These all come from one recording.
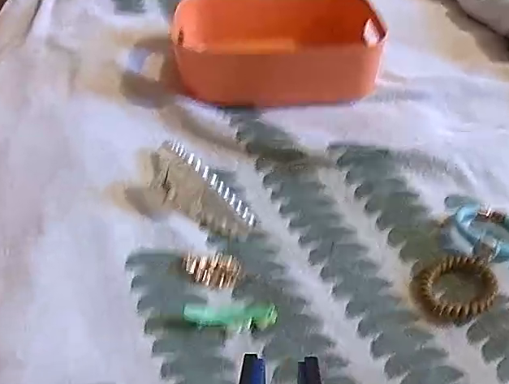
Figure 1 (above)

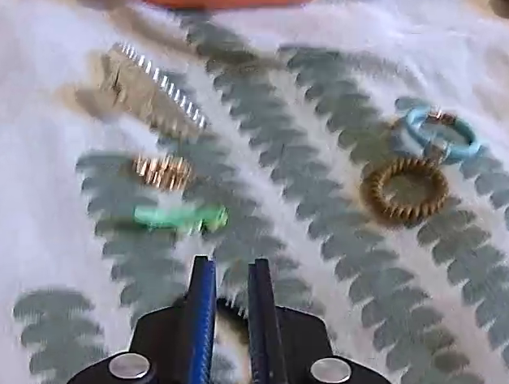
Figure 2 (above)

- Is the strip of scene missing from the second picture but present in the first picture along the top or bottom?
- top
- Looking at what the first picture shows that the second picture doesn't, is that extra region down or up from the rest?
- up
